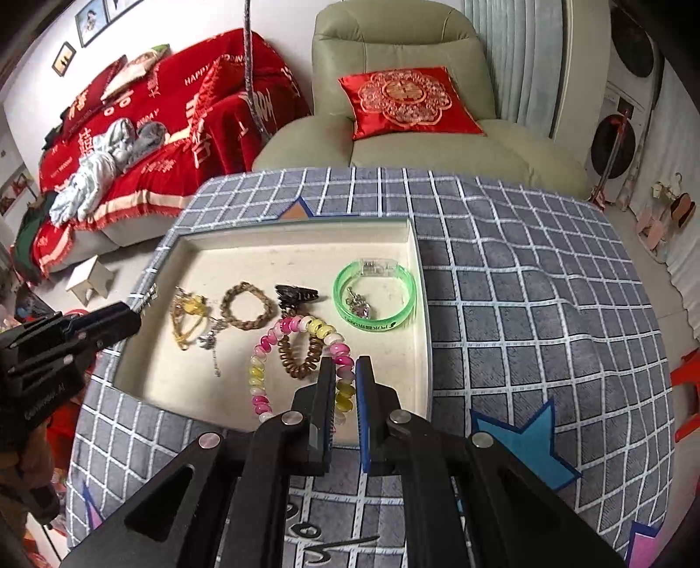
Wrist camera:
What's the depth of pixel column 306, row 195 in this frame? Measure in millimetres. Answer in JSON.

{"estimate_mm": 364}

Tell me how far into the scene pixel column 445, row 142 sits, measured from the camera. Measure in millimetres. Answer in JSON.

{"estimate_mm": 606}

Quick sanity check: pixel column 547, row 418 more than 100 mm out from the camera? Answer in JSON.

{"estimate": true}

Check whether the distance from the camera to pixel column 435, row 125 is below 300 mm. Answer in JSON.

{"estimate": false}

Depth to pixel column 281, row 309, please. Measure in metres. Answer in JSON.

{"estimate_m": 0.243}

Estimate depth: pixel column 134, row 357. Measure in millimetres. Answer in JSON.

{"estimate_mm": 219}

